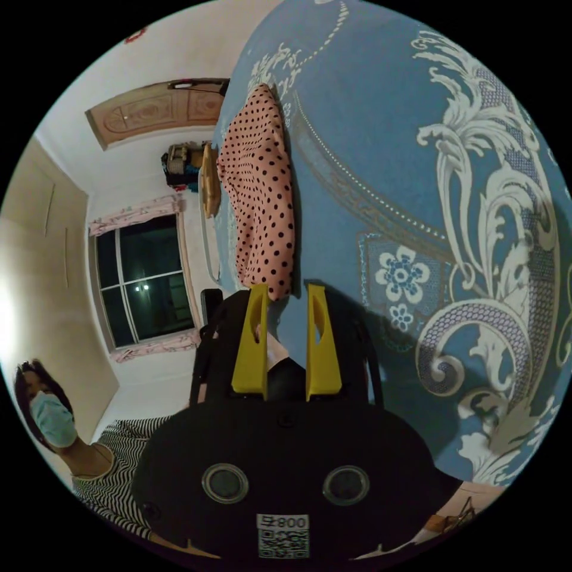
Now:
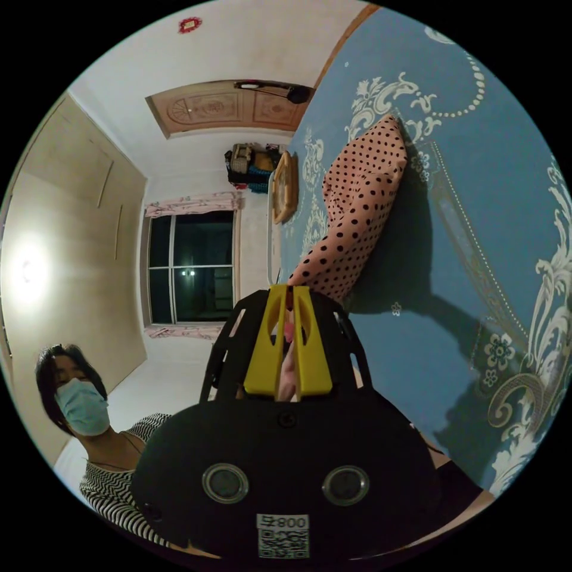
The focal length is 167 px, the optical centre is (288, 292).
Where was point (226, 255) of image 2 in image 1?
[177, 261]
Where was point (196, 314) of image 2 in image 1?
[159, 329]
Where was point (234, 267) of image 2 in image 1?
[184, 272]
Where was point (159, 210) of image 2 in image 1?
[103, 226]
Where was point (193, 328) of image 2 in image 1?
[156, 343]
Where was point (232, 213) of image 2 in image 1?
[174, 216]
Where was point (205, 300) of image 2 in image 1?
[165, 312]
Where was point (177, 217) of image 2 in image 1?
[121, 230]
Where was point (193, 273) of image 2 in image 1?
[147, 286]
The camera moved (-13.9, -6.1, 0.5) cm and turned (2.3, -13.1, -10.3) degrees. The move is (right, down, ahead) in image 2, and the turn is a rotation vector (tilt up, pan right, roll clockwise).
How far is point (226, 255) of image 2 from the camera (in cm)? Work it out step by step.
Same point in image 1: (177, 261)
Lens distortion: too large to triangulate
Estimated depth ≈ 366.2 cm
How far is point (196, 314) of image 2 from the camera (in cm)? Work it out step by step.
Same point in image 1: (159, 329)
Lens distortion: too large to triangulate
Estimated depth ≈ 375.8 cm
